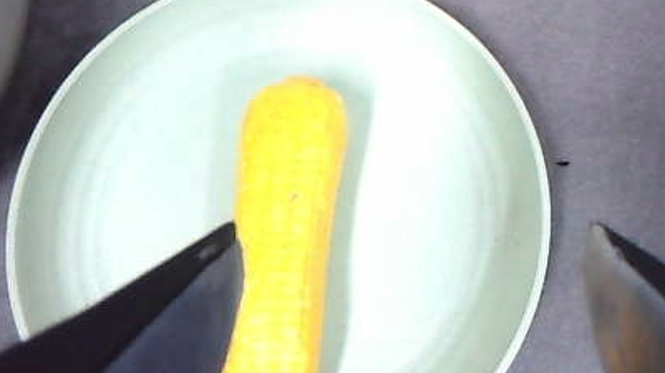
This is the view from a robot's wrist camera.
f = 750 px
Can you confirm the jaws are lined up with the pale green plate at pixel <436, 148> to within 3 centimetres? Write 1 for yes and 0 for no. 0
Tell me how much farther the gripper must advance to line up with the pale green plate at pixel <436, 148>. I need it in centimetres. 16.5
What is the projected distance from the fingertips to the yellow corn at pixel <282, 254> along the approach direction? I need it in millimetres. 107
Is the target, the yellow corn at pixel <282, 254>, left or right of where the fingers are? left
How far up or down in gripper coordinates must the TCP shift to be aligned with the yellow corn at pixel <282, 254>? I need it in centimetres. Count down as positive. 7.2
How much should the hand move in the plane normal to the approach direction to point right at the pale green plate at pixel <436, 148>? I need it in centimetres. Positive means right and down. 1.0, 5.9
